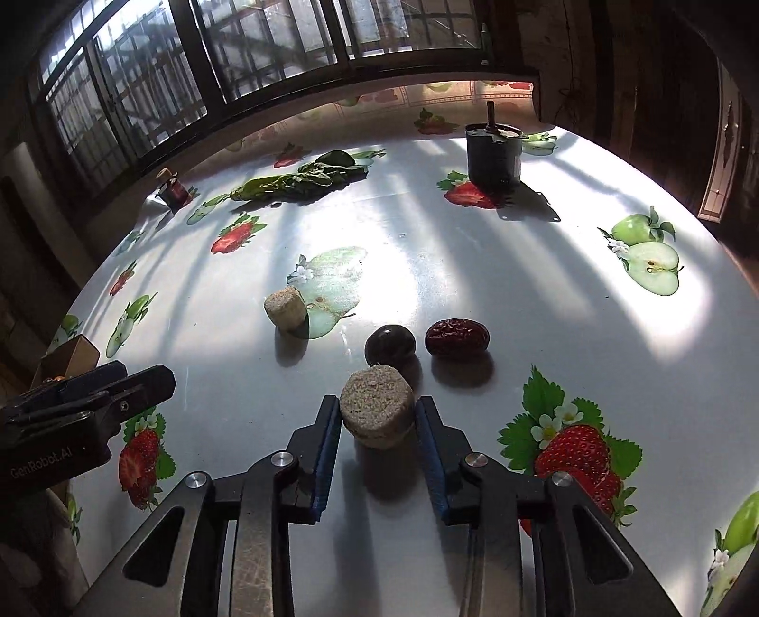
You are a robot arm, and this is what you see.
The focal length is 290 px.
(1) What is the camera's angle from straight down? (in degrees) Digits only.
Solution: 43
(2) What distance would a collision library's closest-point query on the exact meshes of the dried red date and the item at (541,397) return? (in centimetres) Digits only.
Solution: 2.7
